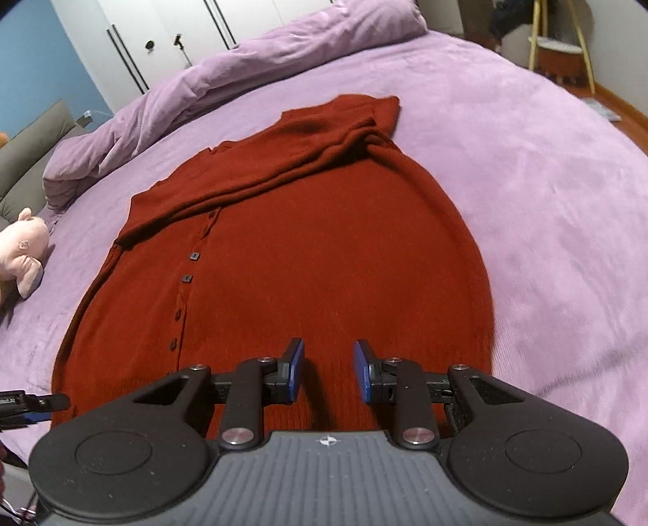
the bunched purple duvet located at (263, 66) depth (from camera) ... 73 centimetres
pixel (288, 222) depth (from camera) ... 27 centimetres
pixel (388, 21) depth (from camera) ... 65 centimetres
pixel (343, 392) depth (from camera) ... 15 centimetres
